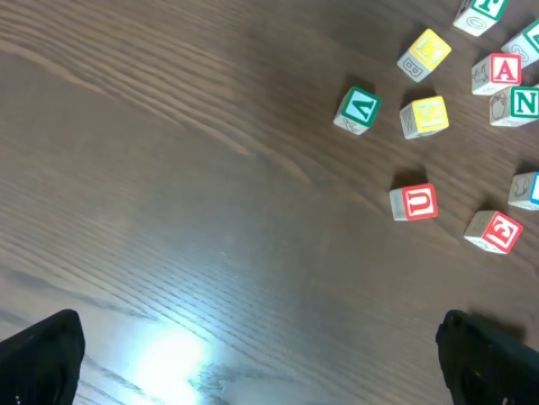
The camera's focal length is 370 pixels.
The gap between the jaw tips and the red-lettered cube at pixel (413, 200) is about 277 millimeters.
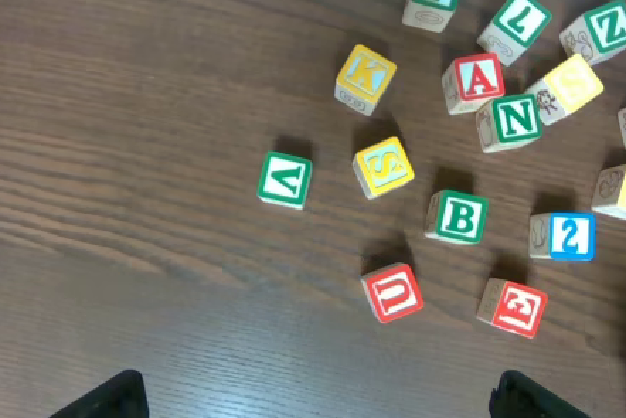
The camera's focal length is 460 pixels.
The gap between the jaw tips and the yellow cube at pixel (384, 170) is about 218 millimeters.
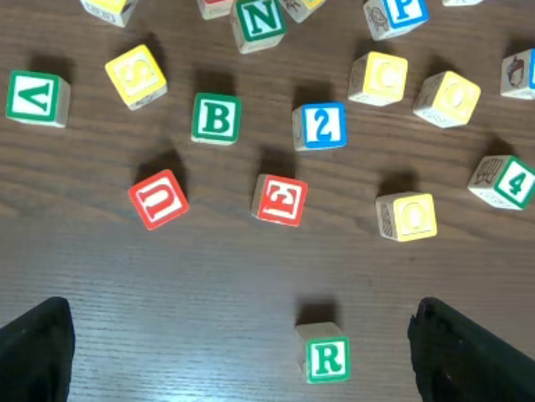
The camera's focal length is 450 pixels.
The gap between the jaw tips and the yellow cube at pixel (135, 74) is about 224 millimeters.
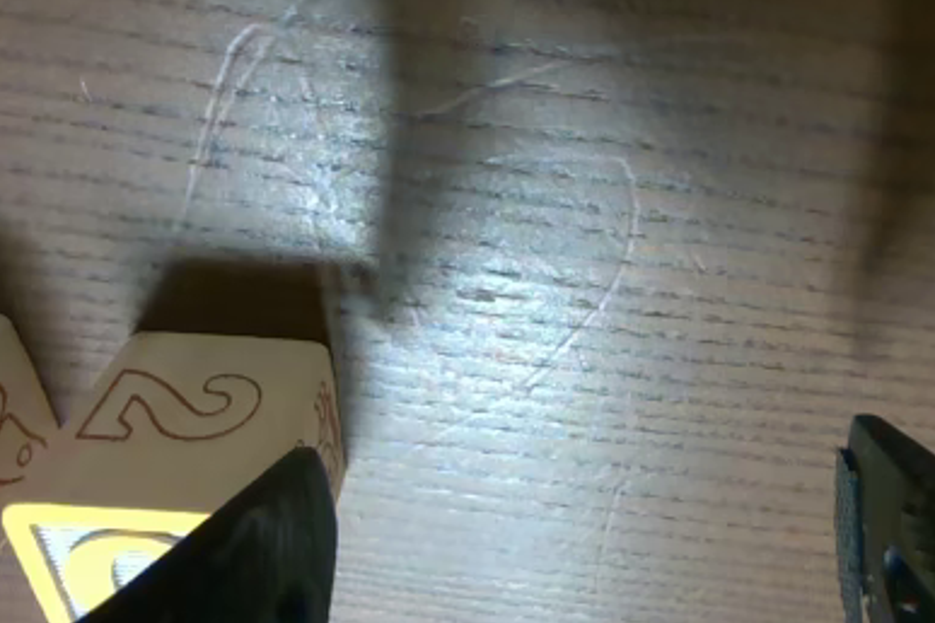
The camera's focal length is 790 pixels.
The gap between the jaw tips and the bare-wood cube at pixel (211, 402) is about 47 millimeters.
